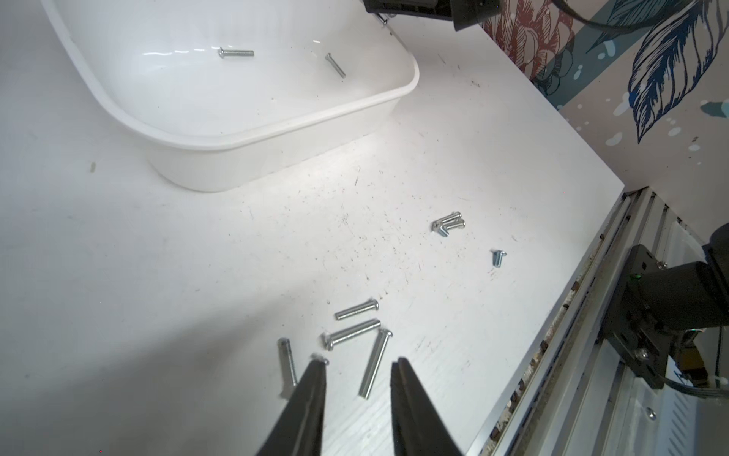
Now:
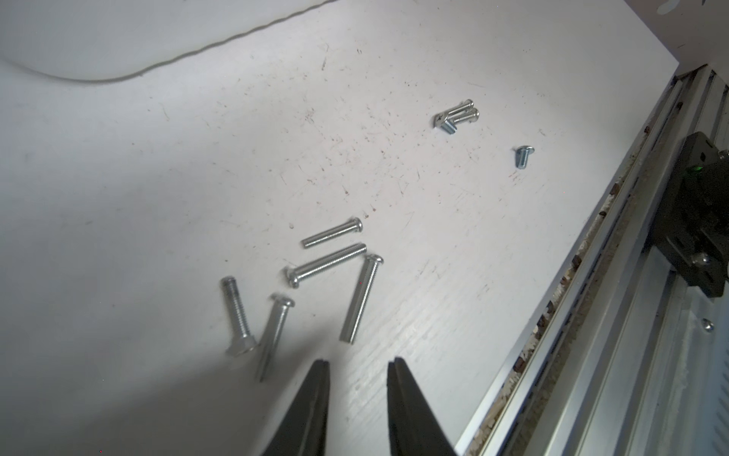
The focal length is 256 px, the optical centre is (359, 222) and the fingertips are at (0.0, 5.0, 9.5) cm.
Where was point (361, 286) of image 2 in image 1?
[375, 353]
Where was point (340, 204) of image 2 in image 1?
[363, 287]
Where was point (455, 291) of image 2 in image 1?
[444, 364]
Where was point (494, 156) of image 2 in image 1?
[476, 256]
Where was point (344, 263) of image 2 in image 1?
[364, 334]
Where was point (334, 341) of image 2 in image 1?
[354, 395]
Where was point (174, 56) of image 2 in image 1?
[262, 175]
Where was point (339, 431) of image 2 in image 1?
out of view
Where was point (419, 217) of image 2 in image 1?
[419, 301]
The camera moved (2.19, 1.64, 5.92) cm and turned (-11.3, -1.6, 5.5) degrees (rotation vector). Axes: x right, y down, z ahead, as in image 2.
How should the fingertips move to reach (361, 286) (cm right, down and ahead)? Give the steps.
In image 1: (375, 353)
Lens distortion: small
With the camera's turn undone = (375, 353) rotated by (11.3, 1.6, -5.5) degrees = (390, 293)
Shift in x = 390 - 361 = 29 px
Pixels from centre = 390 - 359 = 31 px
Depth = (focal length · move right - pixels from centre · move ahead) / shift = (256 · 2.19 - 31 · 5.92) / 29 = (560.64 - 183.52) / 29 = 377.12 / 29 = 13.0 cm
Right of the camera ≈ 0.1 cm
Down from the camera ≈ 3.0 cm
From the fingertips = (right, down, depth) - fingertips = (0.1, 3.0, 13.0) - (0.0, 5.0, 9.5) = (0.1, -2.0, 3.5) cm
Would the fingertips close on that exact spot? no
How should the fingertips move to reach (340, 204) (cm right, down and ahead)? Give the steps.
In image 1: (363, 287)
Lens distortion: small
With the camera's turn undone = (363, 287) rotated by (11.3, 1.6, -5.5) degrees = (374, 234)
Shift in x = 374 - 340 = 34 px
Pixels from centre = 374 - 359 = 15 px
Depth = (focal length · move right - pixels from centre · move ahead) / shift = (256 · 2.19 - 15 · 5.92) / 34 = (560.64 - 88.8) / 34 = 471.84 / 34 = 13.9 cm
Right of the camera = (x - centre x) · depth / focal length = (340 - 359) · 13.9 / 256 = -1.0 cm
Down from the camera = (y - centre y) · depth / focal length = (204 - 222) · 13.9 / 256 = -1.0 cm
From the fingertips = (right, down, depth) - fingertips = (-1.0, -1.0, 13.9) - (0.0, 5.0, 9.5) = (-1.0, -6.0, 4.4) cm
Would the fingertips close on that exact spot? no
